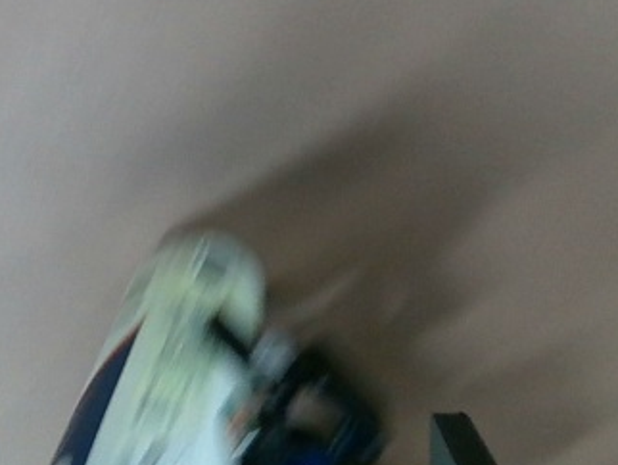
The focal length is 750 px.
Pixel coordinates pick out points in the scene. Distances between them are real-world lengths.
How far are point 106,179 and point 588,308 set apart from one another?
0.268m

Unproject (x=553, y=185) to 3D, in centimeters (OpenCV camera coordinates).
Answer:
(12.0, -2.4, 37.4)

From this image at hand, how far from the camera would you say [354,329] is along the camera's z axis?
43.5 cm

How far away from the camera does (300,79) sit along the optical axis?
356 millimetres

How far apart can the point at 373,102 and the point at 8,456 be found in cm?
36.8

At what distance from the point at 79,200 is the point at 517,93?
0.776 ft

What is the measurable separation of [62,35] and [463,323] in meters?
0.264

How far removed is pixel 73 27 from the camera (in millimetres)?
352

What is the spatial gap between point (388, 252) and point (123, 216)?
146 mm

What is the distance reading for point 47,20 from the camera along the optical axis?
351 millimetres

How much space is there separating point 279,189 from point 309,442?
0.128 m

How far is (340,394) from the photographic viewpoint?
34.9cm

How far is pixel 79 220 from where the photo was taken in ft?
1.355

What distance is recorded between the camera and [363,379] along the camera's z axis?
0.455 meters

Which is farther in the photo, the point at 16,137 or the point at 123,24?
the point at 16,137

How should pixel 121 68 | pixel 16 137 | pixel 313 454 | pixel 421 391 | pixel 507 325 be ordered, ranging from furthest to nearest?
pixel 421 391 → pixel 507 325 → pixel 16 137 → pixel 121 68 → pixel 313 454

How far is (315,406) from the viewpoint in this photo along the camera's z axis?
34.5 cm

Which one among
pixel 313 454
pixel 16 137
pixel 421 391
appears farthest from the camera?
pixel 421 391

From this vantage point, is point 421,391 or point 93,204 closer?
point 93,204

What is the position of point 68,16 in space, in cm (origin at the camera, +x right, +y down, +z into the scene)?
(-11.8, -10.6, 34.9)

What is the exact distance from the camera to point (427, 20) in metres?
0.335

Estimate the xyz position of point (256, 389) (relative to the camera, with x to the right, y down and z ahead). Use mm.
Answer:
(-24, 69, 339)
